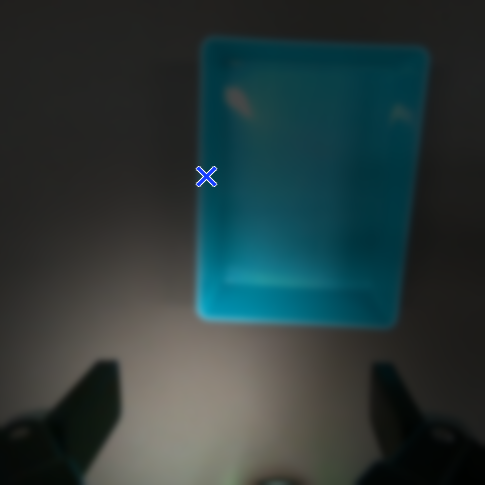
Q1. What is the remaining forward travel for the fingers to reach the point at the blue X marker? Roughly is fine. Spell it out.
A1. thirty-four centimetres

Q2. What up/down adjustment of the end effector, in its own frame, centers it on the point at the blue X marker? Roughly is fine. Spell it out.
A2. up by nine centimetres

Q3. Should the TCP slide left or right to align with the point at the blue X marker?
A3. left

